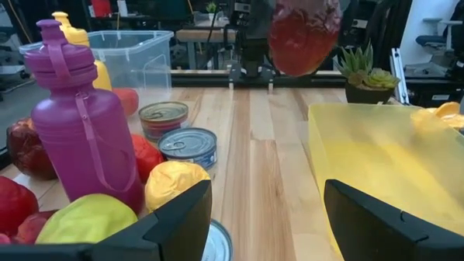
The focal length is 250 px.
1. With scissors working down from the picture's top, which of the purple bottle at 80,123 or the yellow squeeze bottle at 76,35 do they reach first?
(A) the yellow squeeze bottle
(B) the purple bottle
A
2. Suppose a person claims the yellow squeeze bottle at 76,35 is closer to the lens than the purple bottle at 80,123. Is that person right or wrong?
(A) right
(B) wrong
B
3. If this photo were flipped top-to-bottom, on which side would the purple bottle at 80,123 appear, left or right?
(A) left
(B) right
A
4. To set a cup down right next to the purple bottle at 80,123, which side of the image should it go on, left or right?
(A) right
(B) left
B
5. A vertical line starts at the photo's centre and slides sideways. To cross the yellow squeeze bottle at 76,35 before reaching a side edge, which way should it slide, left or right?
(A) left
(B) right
A
